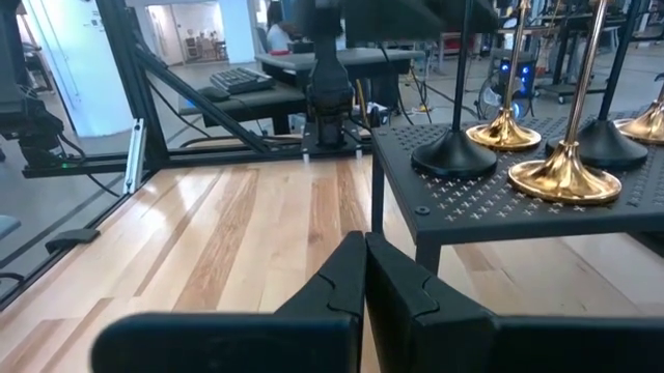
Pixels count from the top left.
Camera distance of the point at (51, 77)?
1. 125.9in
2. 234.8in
1. 125.9in
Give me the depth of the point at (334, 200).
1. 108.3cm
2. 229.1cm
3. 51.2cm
3. 51.2cm
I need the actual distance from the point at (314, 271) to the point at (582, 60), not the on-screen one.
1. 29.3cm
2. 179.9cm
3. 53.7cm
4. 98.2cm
1. 29.3cm
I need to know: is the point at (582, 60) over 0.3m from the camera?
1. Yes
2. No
2. No
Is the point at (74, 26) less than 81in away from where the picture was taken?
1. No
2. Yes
1. No
